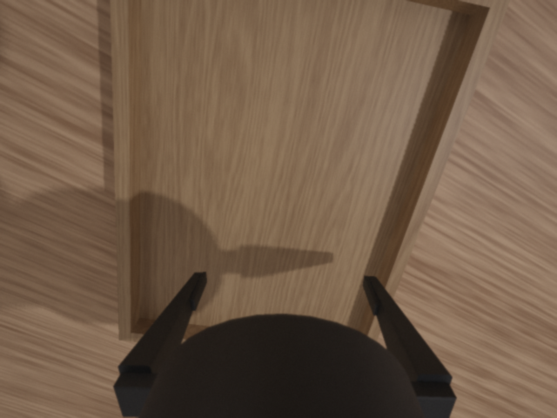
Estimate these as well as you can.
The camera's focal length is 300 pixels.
For the log: distance between the tray at (282,148) and the spot at pixel (502,416), in millimeters? No need to be exact.
289 mm.
For the log: distance between the spot at pixel (502,241) and the spot at pixel (231,188), in millimeters? No need to be exact.
170 mm.
For the log: distance between the spot at pixel (347,26) and the spot at pixel (382,416), in millimeters? No need to be exact.
148 mm.
For the log: distance between the spot at pixel (94,336) and the spot at pixel (258,112), in millimeters? No need to be exact.
189 mm.
For this image, determine the depth of the tray at (282,148). Answer in millimeters. No need to be exact.
157 mm.
